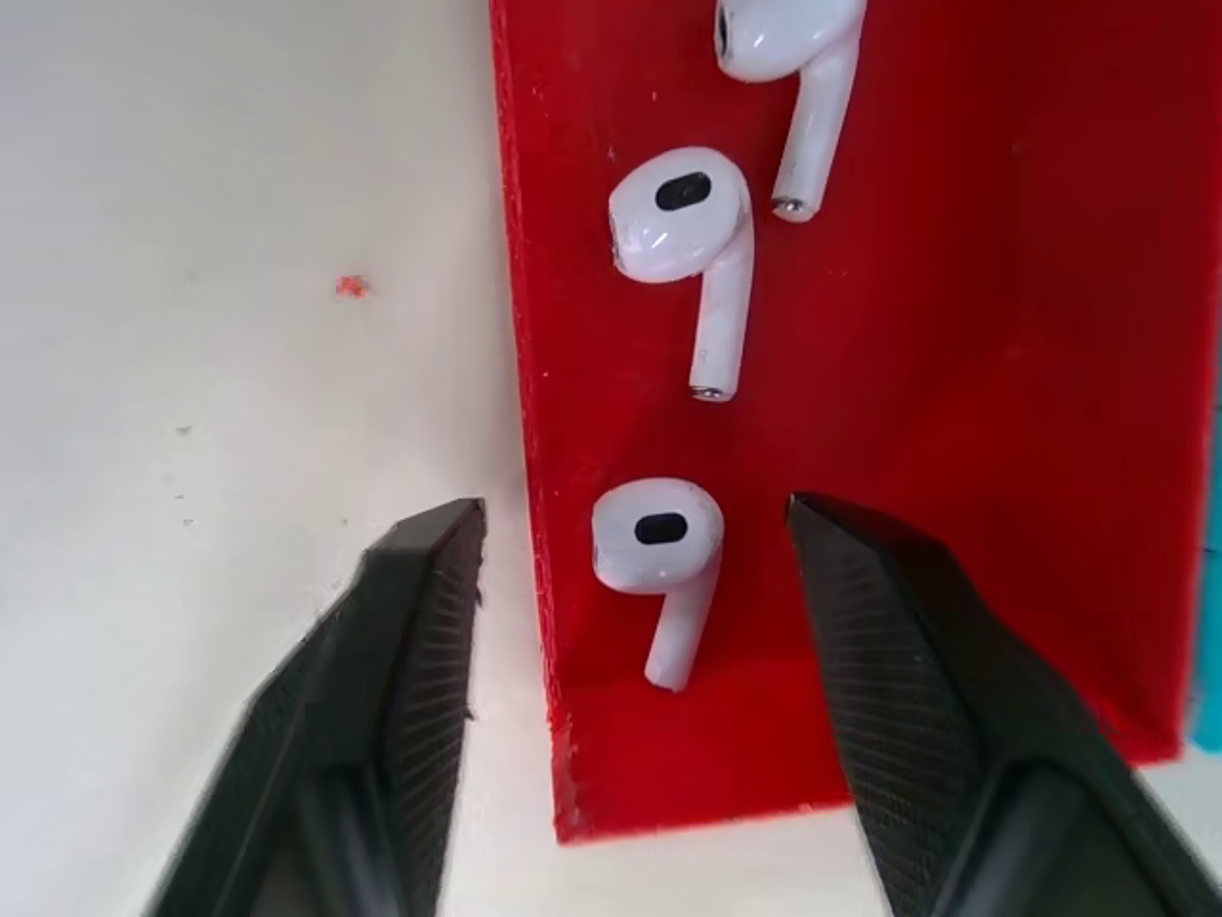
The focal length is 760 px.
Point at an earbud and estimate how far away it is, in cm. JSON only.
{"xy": [659, 530], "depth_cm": 9.8}
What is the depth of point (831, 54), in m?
0.092
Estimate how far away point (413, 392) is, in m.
0.108
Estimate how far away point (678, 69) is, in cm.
9.9
